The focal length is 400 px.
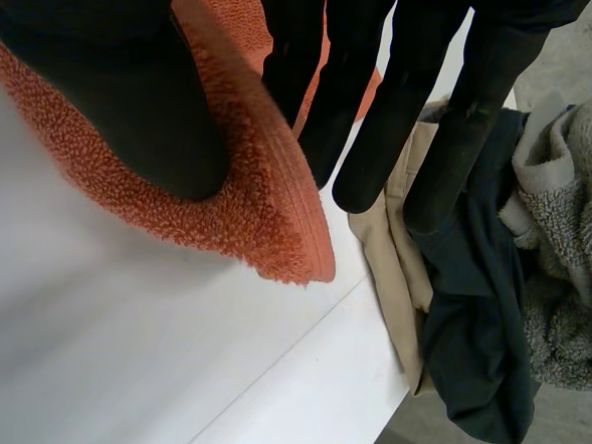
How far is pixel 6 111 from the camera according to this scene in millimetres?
159

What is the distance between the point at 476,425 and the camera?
27.5 cm

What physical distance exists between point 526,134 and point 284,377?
232 millimetres

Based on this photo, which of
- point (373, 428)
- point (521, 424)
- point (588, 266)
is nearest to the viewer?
point (588, 266)

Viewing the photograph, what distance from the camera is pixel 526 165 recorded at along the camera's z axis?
0.814 feet

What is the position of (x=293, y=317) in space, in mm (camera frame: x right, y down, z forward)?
(-1, 64, 264)

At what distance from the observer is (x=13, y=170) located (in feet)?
0.524

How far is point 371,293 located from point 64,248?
22.8 cm

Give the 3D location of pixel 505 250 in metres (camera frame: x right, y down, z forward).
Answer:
(0.138, 0.019, 0.259)

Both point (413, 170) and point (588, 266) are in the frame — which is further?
point (413, 170)

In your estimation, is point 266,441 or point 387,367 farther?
point 387,367

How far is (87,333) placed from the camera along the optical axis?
0.580 feet

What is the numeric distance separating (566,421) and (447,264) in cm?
82.5

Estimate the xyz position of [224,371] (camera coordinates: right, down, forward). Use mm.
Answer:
(-41, 85, 225)

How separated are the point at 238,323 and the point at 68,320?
9.1 cm

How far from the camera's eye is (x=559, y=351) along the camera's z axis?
260 mm

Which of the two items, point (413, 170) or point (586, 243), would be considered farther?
point (413, 170)

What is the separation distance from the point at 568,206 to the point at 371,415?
0.710 ft

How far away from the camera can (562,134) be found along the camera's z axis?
11.79 inches

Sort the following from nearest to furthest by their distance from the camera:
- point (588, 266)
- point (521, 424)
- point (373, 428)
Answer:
point (588, 266)
point (521, 424)
point (373, 428)

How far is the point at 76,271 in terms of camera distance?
174 millimetres

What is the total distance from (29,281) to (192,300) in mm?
76

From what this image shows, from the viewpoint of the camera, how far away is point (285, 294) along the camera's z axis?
10.23 inches
